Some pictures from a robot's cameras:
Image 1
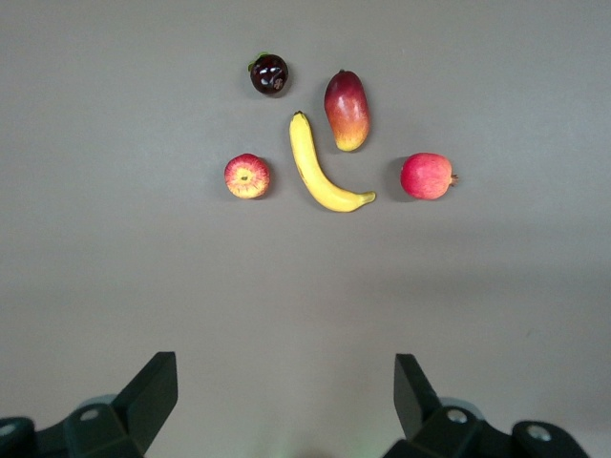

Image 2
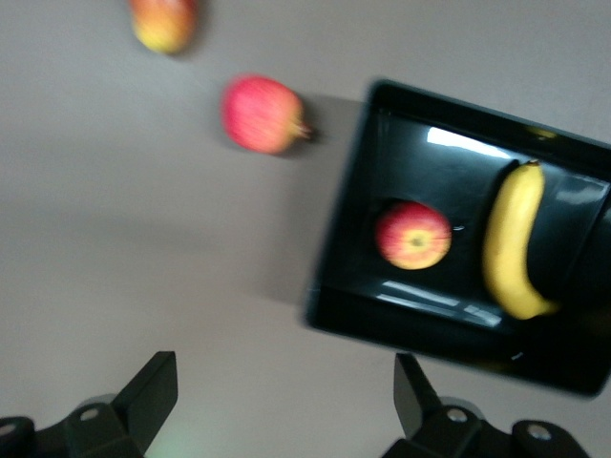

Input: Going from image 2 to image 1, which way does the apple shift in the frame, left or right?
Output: Left.
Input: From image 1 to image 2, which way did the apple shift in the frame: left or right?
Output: Right.
